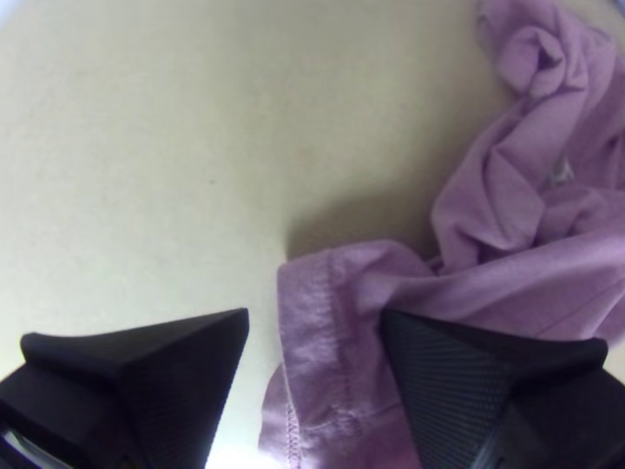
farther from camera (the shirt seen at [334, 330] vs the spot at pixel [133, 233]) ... The spot at pixel [133, 233]
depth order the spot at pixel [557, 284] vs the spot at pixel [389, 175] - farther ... The spot at pixel [389, 175]
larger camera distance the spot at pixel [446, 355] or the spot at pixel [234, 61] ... The spot at pixel [234, 61]
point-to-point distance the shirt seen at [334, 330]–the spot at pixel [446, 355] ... 4.3 cm
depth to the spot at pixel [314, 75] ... 12.5 cm
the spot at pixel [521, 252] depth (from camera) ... 9.4 cm
